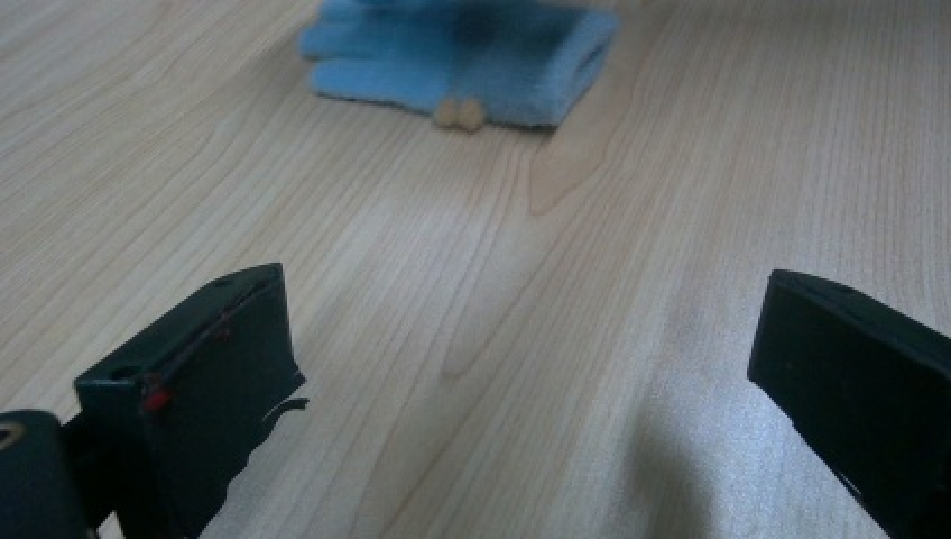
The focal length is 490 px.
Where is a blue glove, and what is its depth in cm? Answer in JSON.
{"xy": [505, 57], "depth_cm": 17.4}
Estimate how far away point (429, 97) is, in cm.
17.7
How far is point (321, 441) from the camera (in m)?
0.121
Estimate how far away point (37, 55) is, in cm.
22.8
